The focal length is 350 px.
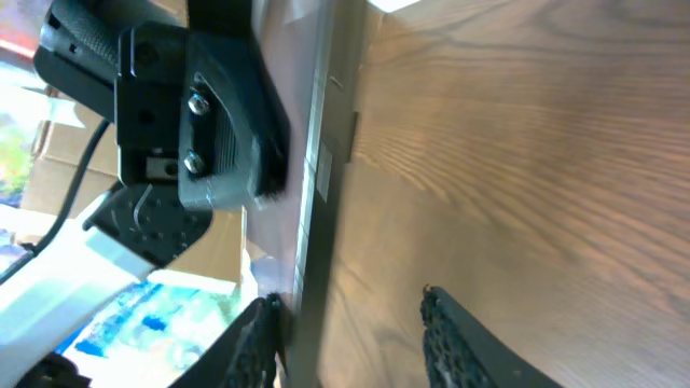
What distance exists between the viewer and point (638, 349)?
24.6cm

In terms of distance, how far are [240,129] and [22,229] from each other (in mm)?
908

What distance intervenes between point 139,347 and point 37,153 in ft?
1.78

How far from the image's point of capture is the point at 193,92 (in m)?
0.12

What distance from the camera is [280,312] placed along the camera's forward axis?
0.09 meters

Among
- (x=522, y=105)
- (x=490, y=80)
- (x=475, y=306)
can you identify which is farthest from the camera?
(x=490, y=80)

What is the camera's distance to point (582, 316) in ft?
0.93

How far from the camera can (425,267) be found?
464 mm

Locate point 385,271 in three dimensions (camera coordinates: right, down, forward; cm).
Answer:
(6.7, 12.2, 54.1)

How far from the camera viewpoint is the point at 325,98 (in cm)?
7.0

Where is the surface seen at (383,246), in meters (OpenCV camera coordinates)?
(0.067, 0.087, 0.564)

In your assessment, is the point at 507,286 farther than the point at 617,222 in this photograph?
Yes

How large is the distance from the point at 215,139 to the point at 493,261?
337 millimetres

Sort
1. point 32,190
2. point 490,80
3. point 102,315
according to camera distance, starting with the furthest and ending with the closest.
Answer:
point 102,315, point 32,190, point 490,80

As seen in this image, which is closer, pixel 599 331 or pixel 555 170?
pixel 599 331

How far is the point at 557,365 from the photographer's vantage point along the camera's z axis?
0.29 meters

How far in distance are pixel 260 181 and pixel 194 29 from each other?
2.92 inches

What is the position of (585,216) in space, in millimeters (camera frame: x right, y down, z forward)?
(214, 21, 303)

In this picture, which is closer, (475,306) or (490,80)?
(475,306)

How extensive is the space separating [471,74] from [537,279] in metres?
0.30

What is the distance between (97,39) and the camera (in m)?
0.18

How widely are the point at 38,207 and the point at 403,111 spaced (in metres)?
0.78

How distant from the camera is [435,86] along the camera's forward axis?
1.873ft
